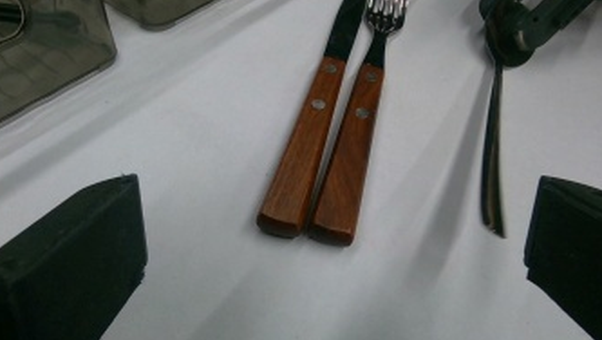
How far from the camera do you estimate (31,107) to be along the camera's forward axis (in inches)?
6.35

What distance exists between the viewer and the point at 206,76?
0.19m

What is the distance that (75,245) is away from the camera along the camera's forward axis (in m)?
0.06

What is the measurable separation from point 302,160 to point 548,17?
0.532ft

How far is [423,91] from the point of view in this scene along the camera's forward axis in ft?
0.65

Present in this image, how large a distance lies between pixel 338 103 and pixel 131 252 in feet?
0.41

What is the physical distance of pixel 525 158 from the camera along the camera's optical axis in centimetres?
17.6

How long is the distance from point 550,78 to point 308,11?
14.3 centimetres

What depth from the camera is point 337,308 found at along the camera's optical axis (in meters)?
0.12

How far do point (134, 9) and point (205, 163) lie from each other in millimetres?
104

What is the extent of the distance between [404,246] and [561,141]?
106mm

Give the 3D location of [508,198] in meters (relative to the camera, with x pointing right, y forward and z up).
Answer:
(0.085, 0.161, -0.011)

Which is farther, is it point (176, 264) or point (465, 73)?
point (465, 73)

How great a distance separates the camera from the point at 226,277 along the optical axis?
0.13 metres

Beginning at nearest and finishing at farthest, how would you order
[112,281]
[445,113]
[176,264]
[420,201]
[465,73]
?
[112,281], [176,264], [420,201], [445,113], [465,73]

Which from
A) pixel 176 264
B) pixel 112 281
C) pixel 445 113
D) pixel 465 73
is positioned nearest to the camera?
pixel 112 281

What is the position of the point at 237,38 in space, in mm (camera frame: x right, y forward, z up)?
(-34, 208, 70)

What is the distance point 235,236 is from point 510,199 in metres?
0.11

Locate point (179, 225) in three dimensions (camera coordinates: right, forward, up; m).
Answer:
(-0.042, 0.137, -0.019)

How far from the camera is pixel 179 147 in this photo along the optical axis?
0.519 feet

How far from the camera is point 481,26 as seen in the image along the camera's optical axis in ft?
0.80

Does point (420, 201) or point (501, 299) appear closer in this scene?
point (501, 299)

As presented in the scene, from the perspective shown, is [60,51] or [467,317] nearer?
[467,317]
